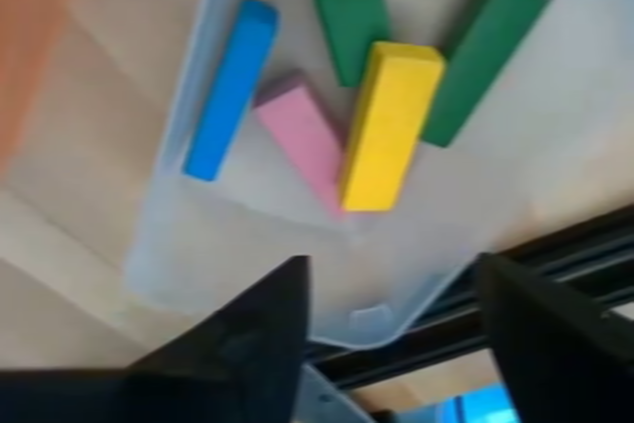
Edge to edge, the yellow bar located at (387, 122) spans 2.9 centimeters.
